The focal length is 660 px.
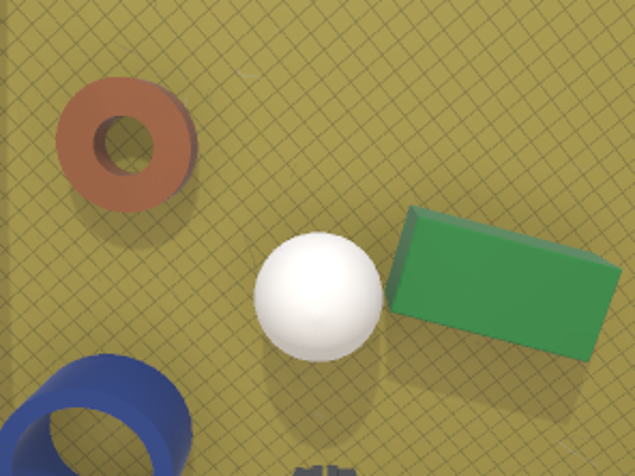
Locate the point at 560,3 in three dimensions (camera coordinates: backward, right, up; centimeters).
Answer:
(-34.5, 12.9, 12.4)

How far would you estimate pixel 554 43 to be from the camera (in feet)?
1.146

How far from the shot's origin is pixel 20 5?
0.353 m

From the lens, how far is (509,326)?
1.113ft

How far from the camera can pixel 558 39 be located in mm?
349

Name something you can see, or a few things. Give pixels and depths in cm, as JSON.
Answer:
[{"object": "ball", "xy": [318, 296], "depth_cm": 31.2}, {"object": "block", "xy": [500, 284], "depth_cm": 33.5}]

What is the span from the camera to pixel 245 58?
355 millimetres

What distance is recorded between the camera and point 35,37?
1.169 feet

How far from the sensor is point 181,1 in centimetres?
35.0

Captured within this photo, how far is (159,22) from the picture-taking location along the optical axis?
353 millimetres

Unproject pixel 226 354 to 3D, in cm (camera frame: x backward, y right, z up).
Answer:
(-39.0, -5.4, -6.9)
